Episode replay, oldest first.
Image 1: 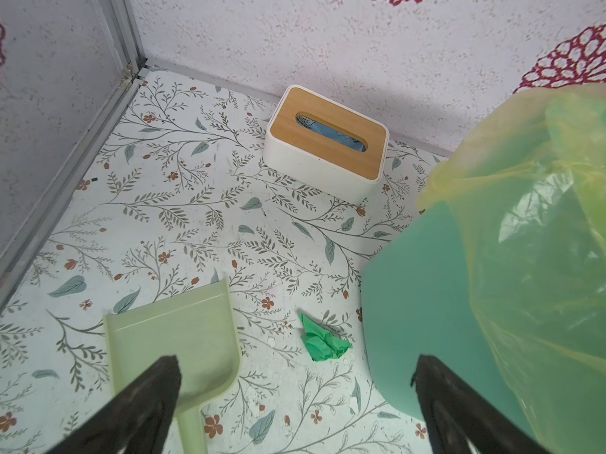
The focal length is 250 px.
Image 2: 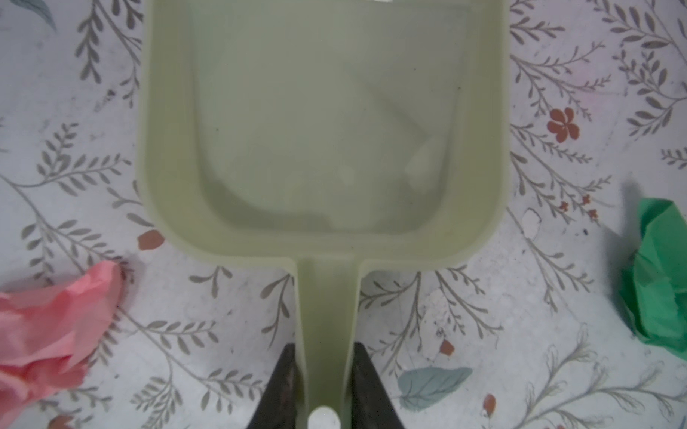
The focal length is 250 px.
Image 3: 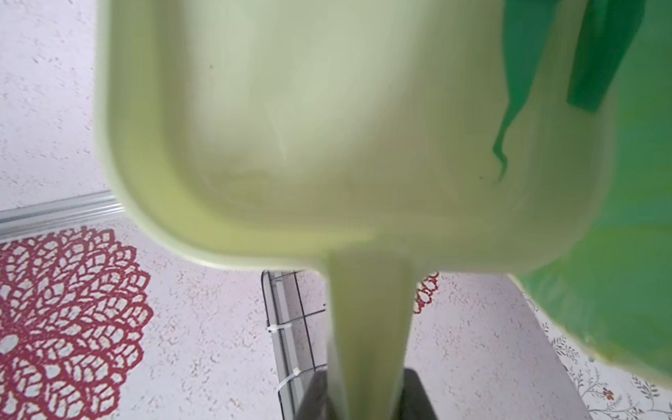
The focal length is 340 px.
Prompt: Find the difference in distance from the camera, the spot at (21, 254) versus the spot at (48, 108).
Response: I'd say 120 millimetres.

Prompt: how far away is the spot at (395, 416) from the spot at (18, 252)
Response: It's about 761 millimetres.

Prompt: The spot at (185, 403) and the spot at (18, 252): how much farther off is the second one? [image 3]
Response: Depth difference is 115 millimetres.

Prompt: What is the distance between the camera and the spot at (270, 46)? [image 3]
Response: Estimated at 82 millimetres.

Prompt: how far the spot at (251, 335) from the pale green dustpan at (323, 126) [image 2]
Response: approx 86 millimetres

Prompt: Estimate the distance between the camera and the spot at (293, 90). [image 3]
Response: Its depth is about 85 millimetres.

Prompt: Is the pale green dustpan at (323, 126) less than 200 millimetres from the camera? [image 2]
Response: yes

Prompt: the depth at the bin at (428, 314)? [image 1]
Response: Approximately 213 millimetres.

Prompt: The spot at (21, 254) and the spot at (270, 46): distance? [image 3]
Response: Close to 741 millimetres.

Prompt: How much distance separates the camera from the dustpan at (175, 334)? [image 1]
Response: Maybe 283 millimetres.

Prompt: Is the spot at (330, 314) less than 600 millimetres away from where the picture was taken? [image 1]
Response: yes

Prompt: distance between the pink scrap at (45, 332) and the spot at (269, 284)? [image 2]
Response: Roughly 79 millimetres.

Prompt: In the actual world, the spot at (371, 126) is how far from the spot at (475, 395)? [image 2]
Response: Around 117 millimetres.

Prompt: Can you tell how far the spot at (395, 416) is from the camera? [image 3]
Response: It's about 80 millimetres away.

